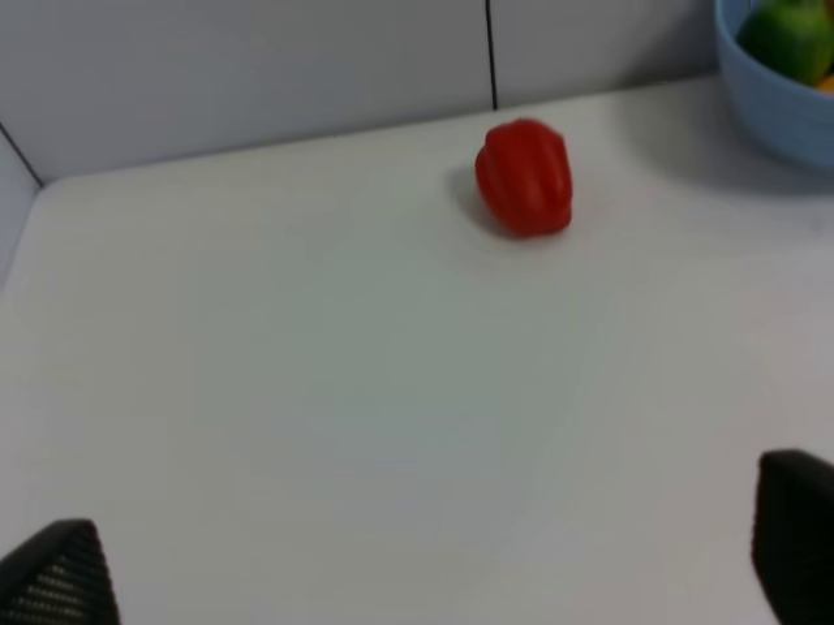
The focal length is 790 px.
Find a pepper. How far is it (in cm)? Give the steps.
Location: (524, 177)
Edge pixels: (517, 119), (530, 236)
Span in the image = sqrt((530 - 517)^2 + (236 - 119)^2) = 118 px
Actual span ≈ 8.2 cm
Distance from the camera = focal length * actual span / span in the image = 790 * 8.2 / 118 = 54.9 cm
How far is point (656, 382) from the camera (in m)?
0.476
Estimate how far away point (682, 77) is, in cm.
66.4
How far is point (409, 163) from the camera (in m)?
0.640
